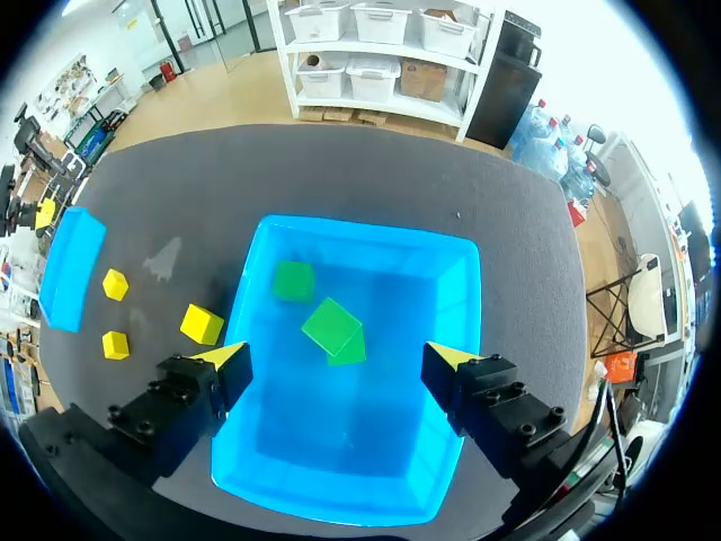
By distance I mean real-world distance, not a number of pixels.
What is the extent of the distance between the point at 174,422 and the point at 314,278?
7.21 inches

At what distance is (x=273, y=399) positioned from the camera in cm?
18.6

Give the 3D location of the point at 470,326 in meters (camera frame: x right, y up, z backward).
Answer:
(0.084, -0.043, -0.143)

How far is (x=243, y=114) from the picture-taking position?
1.501m

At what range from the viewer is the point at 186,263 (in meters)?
0.246

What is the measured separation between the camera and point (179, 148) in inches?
13.29

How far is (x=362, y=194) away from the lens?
264 millimetres

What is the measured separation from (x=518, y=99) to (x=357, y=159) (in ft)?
4.537

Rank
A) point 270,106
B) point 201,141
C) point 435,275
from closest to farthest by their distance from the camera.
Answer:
1. point 435,275
2. point 201,141
3. point 270,106

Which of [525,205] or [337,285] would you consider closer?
[337,285]

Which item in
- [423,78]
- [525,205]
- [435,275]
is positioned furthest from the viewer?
[423,78]

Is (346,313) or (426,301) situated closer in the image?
(346,313)

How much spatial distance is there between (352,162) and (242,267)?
18.2 centimetres

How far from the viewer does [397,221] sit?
9.83 inches

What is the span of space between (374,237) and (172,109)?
3.072m

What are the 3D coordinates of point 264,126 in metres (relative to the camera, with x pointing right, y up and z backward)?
(-0.134, 0.223, -0.327)

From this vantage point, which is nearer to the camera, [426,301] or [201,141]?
[426,301]

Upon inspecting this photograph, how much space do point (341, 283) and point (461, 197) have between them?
17.7cm

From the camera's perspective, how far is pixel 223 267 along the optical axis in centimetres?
24.1

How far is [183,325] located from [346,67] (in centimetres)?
145.1

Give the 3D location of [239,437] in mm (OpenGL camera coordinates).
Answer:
(-91, -148, -146)

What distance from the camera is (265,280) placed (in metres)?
0.186

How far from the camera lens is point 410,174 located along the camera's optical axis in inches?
10.71
